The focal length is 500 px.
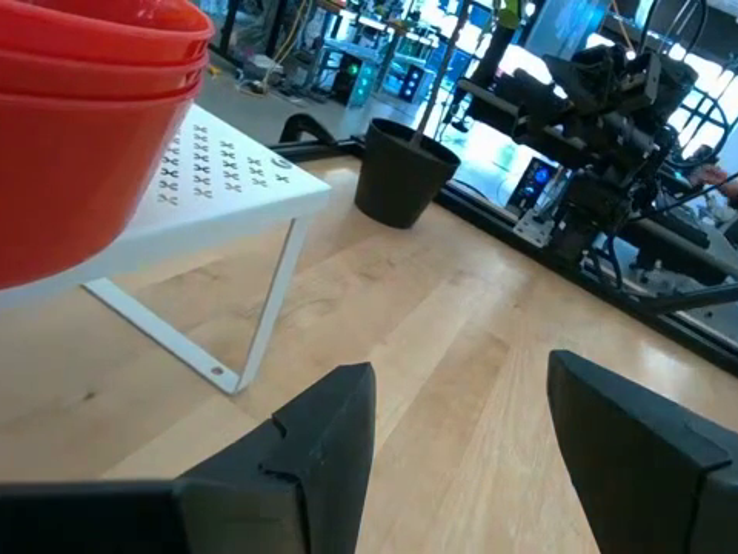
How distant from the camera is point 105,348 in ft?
0.946

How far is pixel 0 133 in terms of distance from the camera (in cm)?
9.2

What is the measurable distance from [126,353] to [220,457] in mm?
255

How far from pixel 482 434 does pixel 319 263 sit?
21.1 centimetres

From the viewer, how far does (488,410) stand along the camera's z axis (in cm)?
37.1

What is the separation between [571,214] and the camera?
702 mm

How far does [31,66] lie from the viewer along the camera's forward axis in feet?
0.293

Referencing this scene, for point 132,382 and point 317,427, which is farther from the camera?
point 132,382

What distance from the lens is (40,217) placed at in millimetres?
108

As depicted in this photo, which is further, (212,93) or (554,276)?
(212,93)

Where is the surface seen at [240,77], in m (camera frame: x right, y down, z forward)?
(-1.028, -1.609, 4.125)

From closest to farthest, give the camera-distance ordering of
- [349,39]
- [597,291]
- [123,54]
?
[123,54], [597,291], [349,39]

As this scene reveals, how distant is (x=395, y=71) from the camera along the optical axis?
4.588 metres

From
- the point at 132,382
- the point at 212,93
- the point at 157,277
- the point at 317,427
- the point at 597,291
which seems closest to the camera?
the point at 317,427

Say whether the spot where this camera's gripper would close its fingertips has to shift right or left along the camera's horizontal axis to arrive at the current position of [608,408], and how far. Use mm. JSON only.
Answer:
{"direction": "right", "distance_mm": 18}

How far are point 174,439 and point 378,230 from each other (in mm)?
368

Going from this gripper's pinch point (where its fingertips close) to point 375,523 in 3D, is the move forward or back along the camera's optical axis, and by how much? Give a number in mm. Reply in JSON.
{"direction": "forward", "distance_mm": 147}

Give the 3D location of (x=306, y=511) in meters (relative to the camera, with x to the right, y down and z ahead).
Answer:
(-0.007, 0.028, 0.061)

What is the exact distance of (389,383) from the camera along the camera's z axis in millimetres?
354

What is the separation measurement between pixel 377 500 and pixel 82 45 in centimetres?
24.4

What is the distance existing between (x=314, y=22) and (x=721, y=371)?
14.484ft

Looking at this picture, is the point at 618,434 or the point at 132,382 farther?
the point at 132,382

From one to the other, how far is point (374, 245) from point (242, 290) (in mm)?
192

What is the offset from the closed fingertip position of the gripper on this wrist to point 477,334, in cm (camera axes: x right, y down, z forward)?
(8.3, 3.4, 35.4)

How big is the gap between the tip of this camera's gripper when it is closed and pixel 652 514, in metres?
0.049

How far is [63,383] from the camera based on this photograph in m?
0.260

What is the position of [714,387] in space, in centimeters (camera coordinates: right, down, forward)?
(42.8, 13.7, 57.8)
